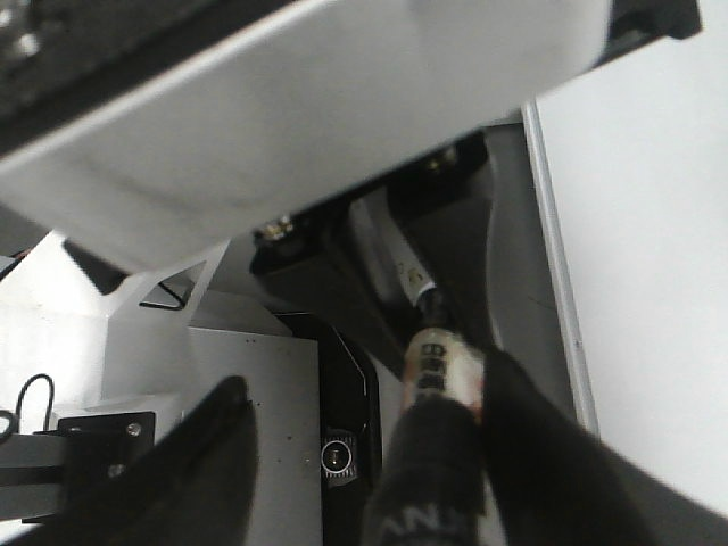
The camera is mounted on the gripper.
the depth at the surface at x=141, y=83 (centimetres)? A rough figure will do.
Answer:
I'd say 7 cm.
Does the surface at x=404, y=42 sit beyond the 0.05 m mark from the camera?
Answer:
yes
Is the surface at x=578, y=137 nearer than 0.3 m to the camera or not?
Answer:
no
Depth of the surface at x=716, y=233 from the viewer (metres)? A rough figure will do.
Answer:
About 0.37 m from the camera.
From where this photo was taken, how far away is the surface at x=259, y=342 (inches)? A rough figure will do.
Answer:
Somewhere near 31 in.
